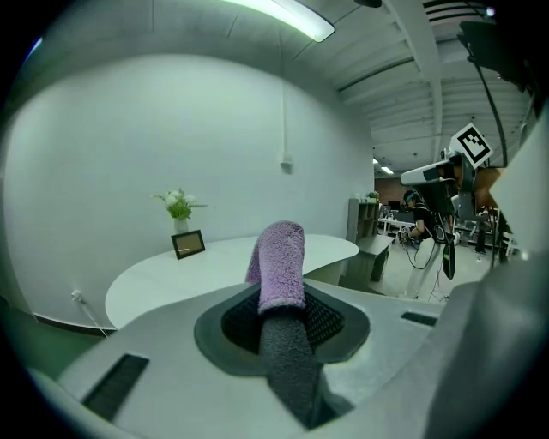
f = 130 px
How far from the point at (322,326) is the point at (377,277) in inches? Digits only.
97.3
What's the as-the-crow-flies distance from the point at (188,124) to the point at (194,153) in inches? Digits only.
7.8
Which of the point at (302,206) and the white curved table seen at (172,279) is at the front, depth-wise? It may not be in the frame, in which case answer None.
white curved table seen at (172,279)
